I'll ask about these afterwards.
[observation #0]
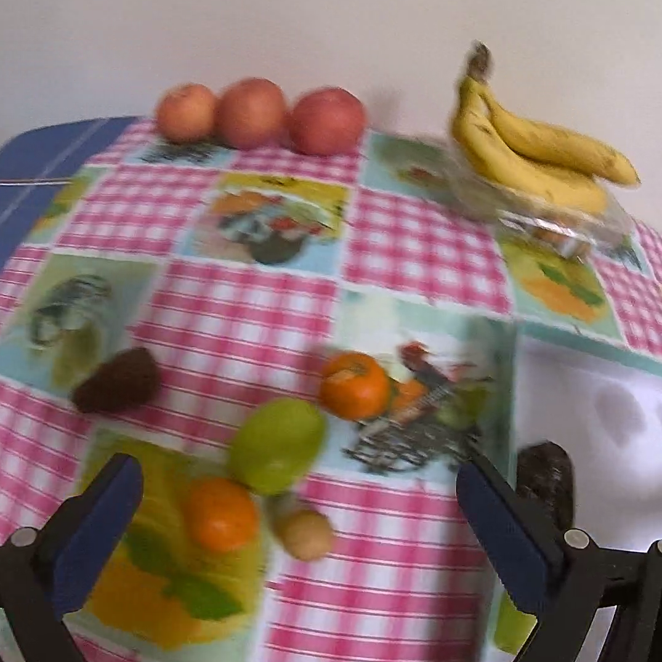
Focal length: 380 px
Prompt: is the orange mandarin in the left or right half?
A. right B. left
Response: B. left

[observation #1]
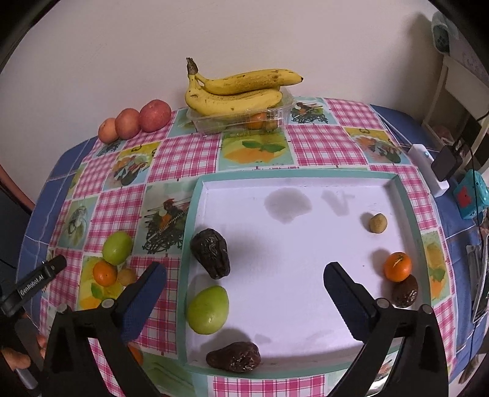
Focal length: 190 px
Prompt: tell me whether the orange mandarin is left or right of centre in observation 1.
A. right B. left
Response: A. right

